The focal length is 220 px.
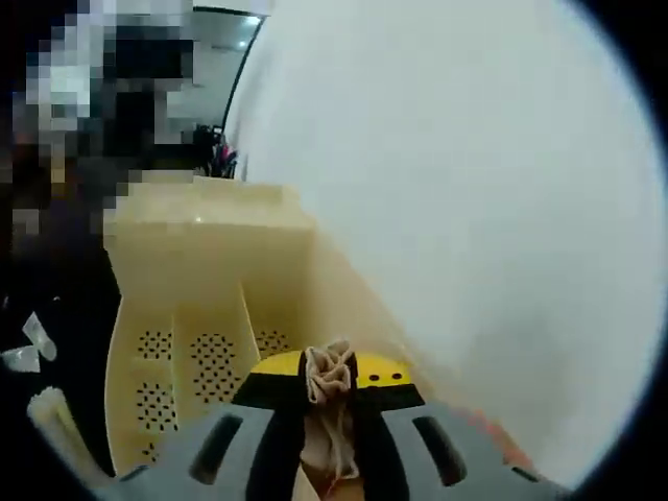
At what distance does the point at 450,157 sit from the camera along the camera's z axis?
9.4 centimetres

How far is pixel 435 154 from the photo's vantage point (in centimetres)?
10.1

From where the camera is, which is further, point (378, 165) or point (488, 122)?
point (378, 165)

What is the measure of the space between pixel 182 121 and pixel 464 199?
8.729 ft

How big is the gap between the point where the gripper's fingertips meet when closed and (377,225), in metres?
0.074

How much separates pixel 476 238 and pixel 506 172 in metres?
0.034

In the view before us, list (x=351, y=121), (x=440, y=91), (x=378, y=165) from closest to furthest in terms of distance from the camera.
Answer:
(x=440, y=91) < (x=378, y=165) < (x=351, y=121)

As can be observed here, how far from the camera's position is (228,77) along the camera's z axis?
160.3 cm

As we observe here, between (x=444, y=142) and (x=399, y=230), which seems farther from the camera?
(x=399, y=230)

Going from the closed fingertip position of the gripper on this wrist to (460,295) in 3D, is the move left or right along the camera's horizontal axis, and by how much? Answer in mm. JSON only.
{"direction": "right", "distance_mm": 49}

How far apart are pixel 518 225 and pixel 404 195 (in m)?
0.067

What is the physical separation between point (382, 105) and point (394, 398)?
17.1cm

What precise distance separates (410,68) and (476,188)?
100 millimetres

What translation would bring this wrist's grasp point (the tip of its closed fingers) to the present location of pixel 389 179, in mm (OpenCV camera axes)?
(25, -100, 2)

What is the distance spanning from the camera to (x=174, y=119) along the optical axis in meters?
1.602

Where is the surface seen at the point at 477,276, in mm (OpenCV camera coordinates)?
(65, 11, 83)

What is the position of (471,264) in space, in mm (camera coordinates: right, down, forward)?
(63, 6, 86)

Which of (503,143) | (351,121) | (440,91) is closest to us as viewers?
(503,143)

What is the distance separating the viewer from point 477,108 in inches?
2.96

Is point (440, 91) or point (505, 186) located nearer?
point (505, 186)

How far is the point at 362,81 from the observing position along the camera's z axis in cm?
14.7

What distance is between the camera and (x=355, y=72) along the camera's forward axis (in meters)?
0.155

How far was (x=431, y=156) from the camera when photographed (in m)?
0.103

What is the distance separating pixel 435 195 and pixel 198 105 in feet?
8.557

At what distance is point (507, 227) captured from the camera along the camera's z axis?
0.071 metres

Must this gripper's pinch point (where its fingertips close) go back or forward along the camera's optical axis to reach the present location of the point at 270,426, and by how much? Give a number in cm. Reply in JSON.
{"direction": "back", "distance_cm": 7.8}

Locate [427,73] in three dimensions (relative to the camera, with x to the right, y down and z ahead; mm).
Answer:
(60, -111, 96)
